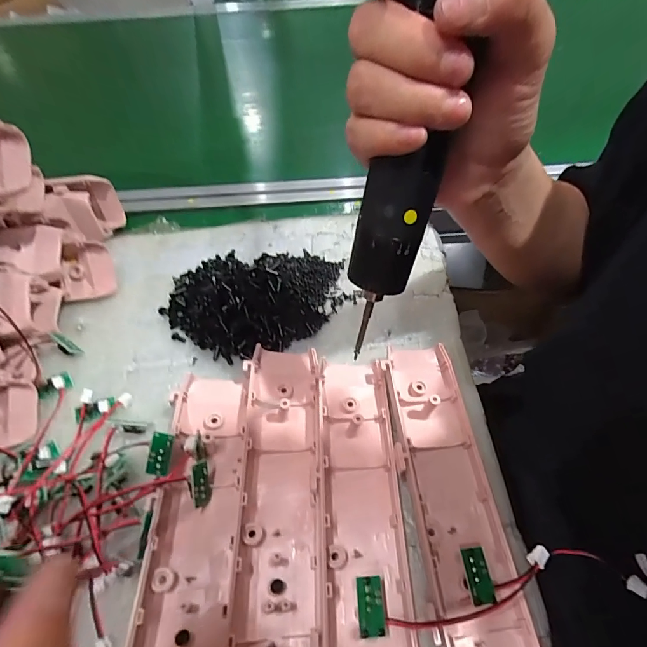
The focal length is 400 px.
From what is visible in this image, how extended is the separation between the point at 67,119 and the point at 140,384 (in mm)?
1088

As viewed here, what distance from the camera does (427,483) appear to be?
26.1 centimetres

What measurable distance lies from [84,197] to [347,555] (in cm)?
41.7

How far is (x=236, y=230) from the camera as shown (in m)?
0.449

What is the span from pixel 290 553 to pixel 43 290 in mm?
316

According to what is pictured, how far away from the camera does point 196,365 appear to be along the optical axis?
1.142ft

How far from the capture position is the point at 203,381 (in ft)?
1.056

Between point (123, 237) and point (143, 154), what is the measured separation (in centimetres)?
91.3

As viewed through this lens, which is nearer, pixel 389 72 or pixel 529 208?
pixel 389 72

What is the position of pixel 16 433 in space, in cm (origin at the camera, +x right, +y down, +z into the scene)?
(-22.5, 8.4, 31.2)

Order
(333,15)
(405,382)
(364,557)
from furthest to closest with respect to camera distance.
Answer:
(333,15) → (405,382) → (364,557)

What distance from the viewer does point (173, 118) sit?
1128 mm

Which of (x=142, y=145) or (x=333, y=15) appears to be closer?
(x=333, y=15)

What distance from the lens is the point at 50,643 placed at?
0.335 feet

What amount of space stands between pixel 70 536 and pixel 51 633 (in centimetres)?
17.3

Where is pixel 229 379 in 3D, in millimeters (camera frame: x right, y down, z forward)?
(-74, 47, 329)

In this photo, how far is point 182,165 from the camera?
4.211 ft

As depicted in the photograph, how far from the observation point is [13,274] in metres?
0.348

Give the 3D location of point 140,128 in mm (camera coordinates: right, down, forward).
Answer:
(-477, -505, 1165)

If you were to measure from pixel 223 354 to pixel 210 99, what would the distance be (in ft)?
3.064

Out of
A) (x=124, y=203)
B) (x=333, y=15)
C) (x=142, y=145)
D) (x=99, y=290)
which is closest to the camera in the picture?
(x=99, y=290)

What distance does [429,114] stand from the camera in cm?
16.0

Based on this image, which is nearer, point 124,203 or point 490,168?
point 490,168
